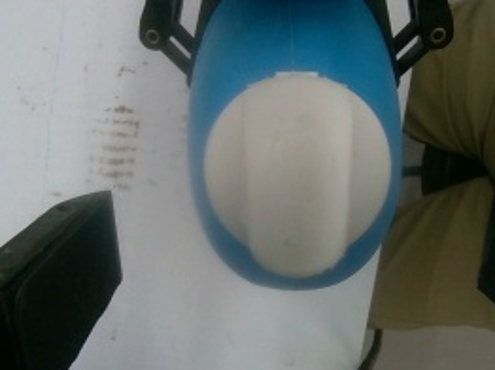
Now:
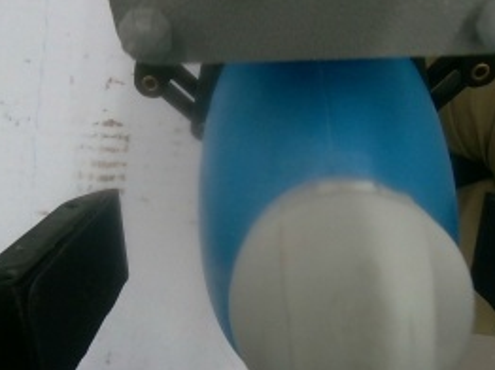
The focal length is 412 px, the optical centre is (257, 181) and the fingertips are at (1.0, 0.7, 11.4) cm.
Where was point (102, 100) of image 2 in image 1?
[115, 88]
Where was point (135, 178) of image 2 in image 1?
[143, 162]
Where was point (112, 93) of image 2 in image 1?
[124, 81]
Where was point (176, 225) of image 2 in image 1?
[182, 208]
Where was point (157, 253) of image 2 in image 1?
[163, 235]
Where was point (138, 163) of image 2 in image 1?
[147, 148]
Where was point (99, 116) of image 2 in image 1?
[111, 102]
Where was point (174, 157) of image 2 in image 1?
[181, 143]
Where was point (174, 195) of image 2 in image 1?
[180, 179]
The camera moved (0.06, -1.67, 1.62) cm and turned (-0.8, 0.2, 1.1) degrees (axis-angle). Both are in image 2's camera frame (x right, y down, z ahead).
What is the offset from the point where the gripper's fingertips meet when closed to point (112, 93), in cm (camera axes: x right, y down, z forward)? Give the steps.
In image 1: (124, 81)
Lens distortion: small
Corrected for the turn = (124, 81) rotated by (0.8, -0.2, -1.1) degrees = (120, 77)
Disparity in y = 77 - 93 = -16 px
Pixels from centre = 77 - 181 = -104 px
Depth = (focal length · move down - pixels from centre · move ahead) / disparity = (412 · (-1.67) - (-104) · 1.62) / (-16) = (-688.04 - (-168.48)) / (-16) = -519.56 / (-16) = 32.5 cm
Right of the camera = (x - centre x) · depth / focal length = (112 - 257) · 32.5 / 412 = -11.4 cm
Down from the camera = (y - centre y) · depth / focal length = (93 - 181) · 32.5 / 412 = -6.9 cm
From the fingertips = (right, down, depth) - fingertips = (-11.4, -6.9, 32.5) - (1.0, 0.7, 11.4) = (-12.4, -7.6, 21.1) cm
If I closed now, would that point be between the fingertips? no
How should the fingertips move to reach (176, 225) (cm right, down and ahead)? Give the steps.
In image 1: (182, 208)
Lens distortion: small
Corrected for the turn = (182, 208) rotated by (0.8, -0.2, -1.1) degrees = (181, 204)
Disparity in y = 204 - 225 = -21 px
Pixels from centre = 204 - 181 = 23 px
Depth = (focal length · move down - pixels from centre · move ahead) / disparity = (412 · (-1.67) - 23 · 1.62) / (-21) = (-688.04 - 37.26) / (-21) = -725.3 / (-21) = 34.5 cm
Right of the camera = (x - centre x) · depth / focal length = (176 - 257) · 34.5 / 412 = -6.8 cm
Down from the camera = (y - centre y) · depth / focal length = (225 - 181) · 34.5 / 412 = 3.7 cm
From the fingertips = (right, down, depth) - fingertips = (-6.8, 3.7, 34.5) - (1.0, 0.7, 11.4) = (-7.8, 3.0, 23.1) cm
If I closed now, would that point be between the fingertips? no
